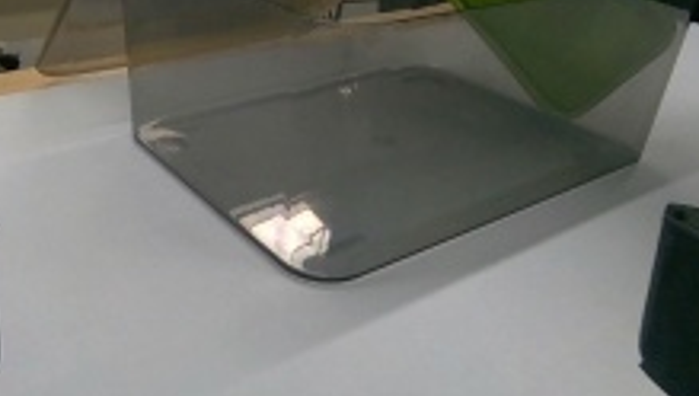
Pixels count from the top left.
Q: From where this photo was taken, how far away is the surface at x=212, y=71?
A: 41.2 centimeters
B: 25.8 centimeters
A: B: 25.8 centimeters
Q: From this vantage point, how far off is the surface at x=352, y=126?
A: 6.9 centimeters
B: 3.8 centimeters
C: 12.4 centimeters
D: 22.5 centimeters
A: D: 22.5 centimeters
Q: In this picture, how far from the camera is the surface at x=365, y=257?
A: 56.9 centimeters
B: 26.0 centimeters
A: B: 26.0 centimeters
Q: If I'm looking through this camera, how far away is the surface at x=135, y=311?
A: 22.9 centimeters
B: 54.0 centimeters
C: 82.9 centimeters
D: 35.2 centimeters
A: A: 22.9 centimeters
